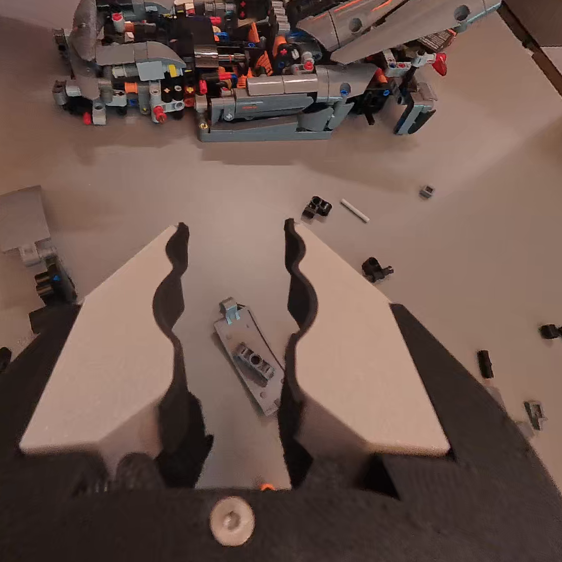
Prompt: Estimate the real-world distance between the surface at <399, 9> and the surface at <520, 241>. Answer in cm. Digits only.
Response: 18.1

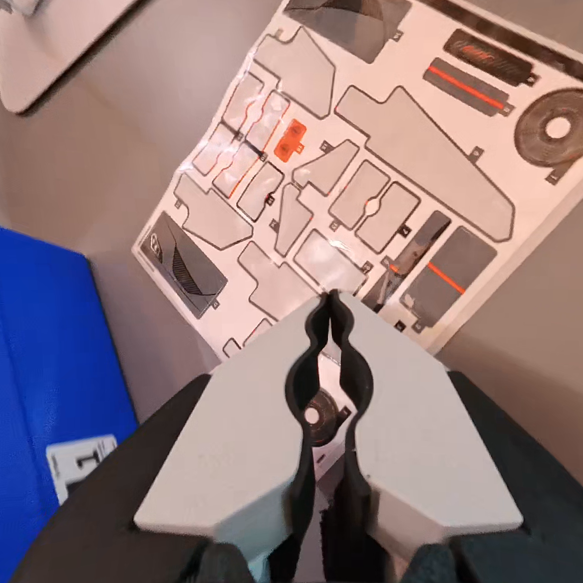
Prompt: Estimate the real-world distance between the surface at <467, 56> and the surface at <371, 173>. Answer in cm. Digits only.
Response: 4.7

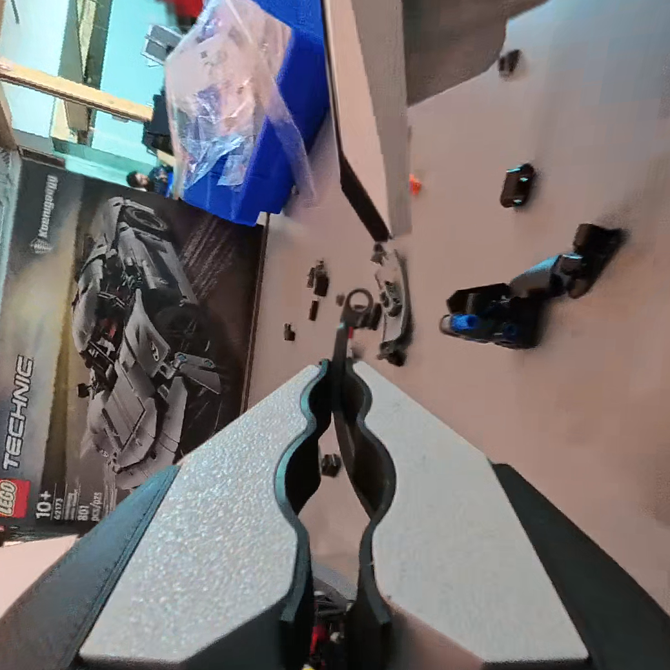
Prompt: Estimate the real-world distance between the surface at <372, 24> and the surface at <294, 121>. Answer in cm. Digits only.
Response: 33.7

